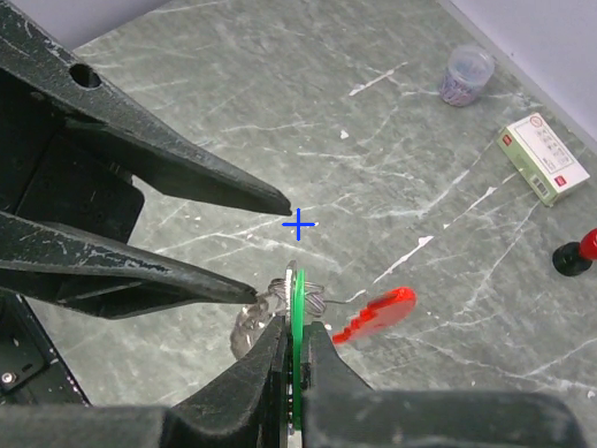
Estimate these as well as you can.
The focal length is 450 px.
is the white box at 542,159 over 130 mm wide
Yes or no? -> No
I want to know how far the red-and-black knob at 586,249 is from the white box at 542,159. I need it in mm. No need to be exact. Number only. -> 131
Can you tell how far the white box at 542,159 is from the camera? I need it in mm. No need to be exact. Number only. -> 571
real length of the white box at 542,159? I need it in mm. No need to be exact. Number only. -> 113
